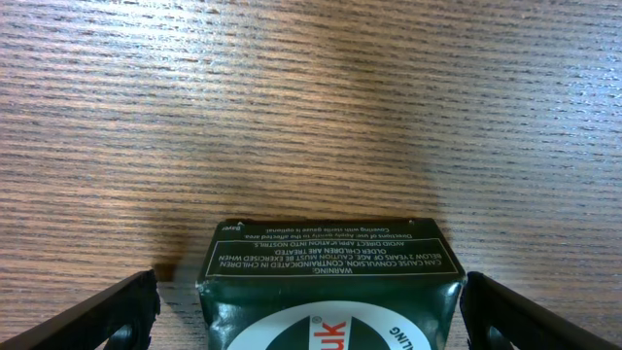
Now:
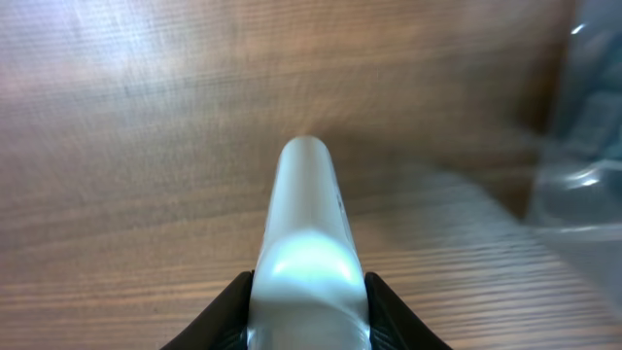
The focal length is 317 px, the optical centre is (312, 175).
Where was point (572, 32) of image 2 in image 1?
out of view
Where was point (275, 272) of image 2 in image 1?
moved
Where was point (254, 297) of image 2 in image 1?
on the gripper
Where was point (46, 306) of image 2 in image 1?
out of view
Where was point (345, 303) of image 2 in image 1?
moved
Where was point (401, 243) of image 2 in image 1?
out of view
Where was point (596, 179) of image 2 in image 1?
out of view
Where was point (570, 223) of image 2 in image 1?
out of view
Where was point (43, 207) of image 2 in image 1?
out of view
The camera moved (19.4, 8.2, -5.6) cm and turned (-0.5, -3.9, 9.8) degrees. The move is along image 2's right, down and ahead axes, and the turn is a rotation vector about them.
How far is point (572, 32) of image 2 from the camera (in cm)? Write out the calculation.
Match in image 1: out of view, so can't triangulate
Estimated depth ≈ 16.3 cm
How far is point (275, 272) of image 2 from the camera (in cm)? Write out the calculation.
Match in image 1: it moved, so can't triangulate
Estimated depth ≈ 7.5 cm
